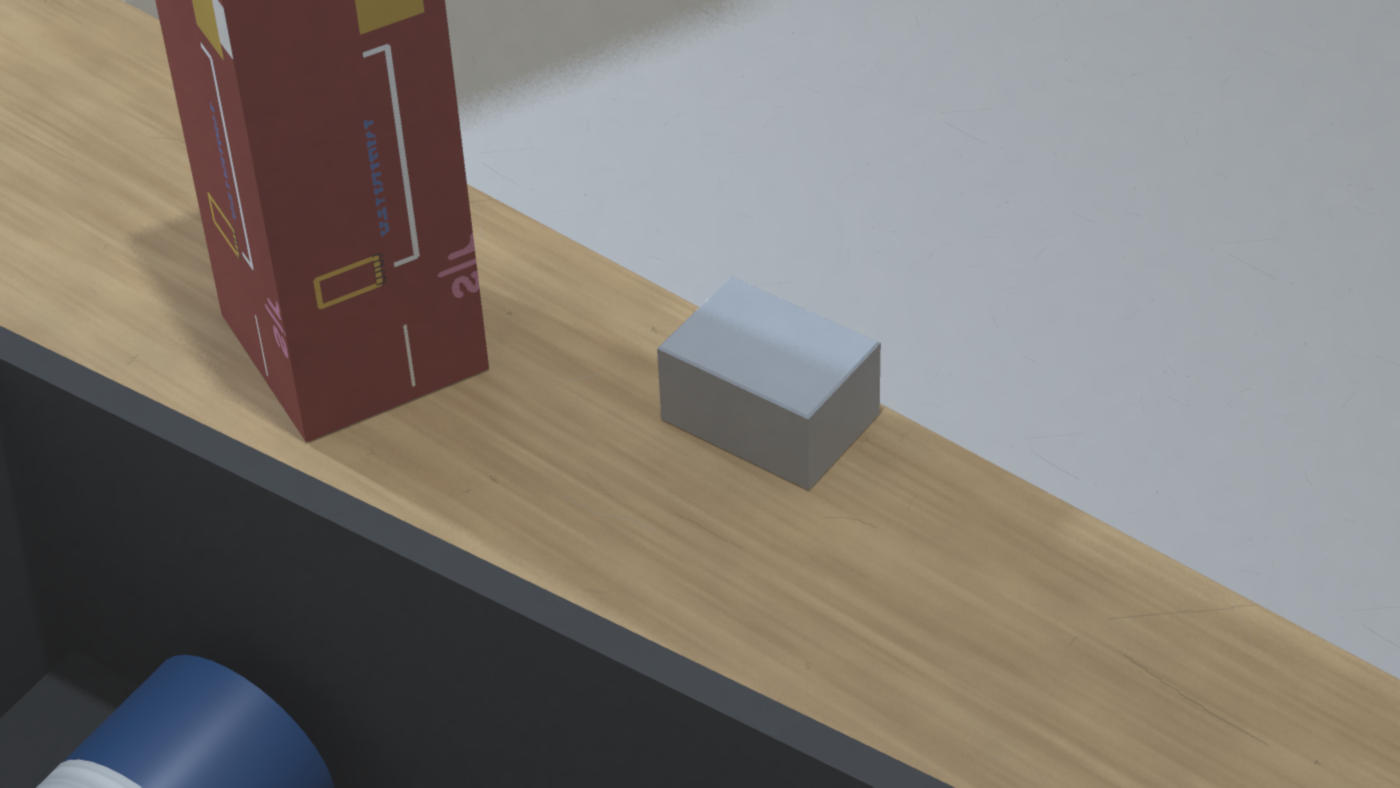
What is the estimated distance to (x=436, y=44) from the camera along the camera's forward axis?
0.767 meters

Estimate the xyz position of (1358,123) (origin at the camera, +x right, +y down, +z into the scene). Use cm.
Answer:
(56.6, -23.3, 234.5)

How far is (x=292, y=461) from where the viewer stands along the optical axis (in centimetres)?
83.3

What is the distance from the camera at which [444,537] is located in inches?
31.80

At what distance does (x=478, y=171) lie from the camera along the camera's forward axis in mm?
2338

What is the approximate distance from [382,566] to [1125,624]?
23.5 centimetres

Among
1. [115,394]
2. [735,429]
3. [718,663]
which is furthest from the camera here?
[735,429]

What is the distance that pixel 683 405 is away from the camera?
2.717 feet

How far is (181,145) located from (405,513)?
20.0 cm

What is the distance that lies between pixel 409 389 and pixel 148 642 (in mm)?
135

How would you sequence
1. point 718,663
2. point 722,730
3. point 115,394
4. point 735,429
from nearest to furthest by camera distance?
point 722,730 → point 115,394 → point 718,663 → point 735,429

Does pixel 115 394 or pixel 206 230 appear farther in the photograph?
pixel 206 230

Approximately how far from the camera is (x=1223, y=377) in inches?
83.74

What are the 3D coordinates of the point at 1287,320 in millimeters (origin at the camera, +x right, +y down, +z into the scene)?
(468, -59, 2171)

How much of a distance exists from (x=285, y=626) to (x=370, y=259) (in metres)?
0.147

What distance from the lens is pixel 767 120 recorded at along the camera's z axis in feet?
7.791

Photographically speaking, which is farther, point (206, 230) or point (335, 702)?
point (206, 230)

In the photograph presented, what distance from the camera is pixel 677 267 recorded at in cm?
224.1

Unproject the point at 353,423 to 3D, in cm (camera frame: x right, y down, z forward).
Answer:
(-10.7, 0.9, 84.4)

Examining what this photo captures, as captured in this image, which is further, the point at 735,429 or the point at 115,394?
the point at 735,429

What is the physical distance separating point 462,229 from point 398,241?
2.1cm

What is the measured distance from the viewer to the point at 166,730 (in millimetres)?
678

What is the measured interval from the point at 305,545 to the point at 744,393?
0.601 ft
